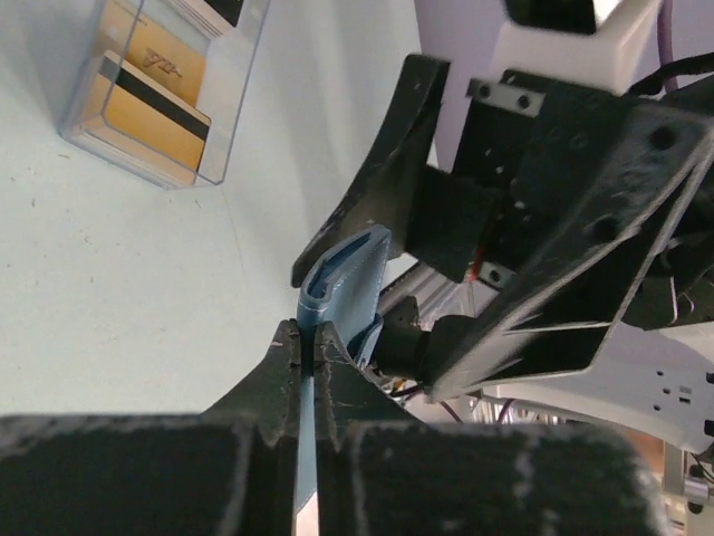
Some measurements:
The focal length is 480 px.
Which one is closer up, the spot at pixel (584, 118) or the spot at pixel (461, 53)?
the spot at pixel (584, 118)

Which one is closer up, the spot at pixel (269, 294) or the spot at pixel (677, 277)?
the spot at pixel (677, 277)

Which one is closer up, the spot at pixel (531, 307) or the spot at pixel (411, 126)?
the spot at pixel (531, 307)

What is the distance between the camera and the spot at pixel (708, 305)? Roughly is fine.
29 cm

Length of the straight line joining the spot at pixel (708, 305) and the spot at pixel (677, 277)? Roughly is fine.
4 cm

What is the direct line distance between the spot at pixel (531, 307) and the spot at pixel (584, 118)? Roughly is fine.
7 cm

